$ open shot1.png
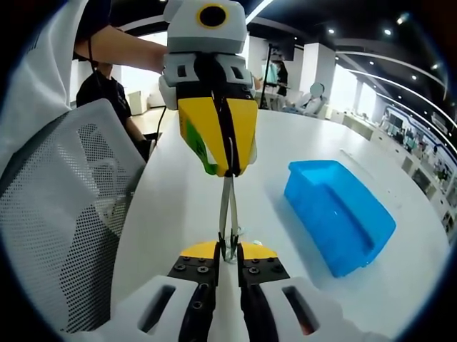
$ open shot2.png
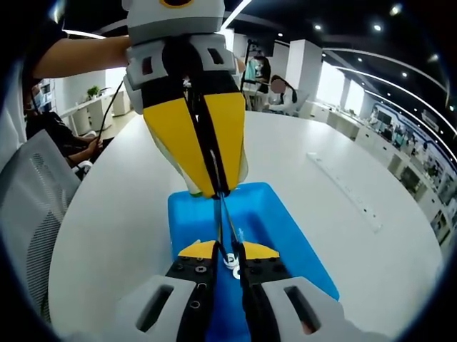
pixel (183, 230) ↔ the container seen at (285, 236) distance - 12.2 cm
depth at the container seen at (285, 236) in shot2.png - 14.9 cm
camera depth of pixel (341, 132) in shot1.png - 64.2 cm
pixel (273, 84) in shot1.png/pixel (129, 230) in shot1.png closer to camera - Pixel (129, 230) in shot1.png
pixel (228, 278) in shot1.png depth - 12.0 cm
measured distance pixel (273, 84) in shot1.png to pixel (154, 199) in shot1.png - 199.7 cm
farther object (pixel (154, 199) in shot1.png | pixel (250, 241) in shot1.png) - Pixel (154, 199) in shot1.png
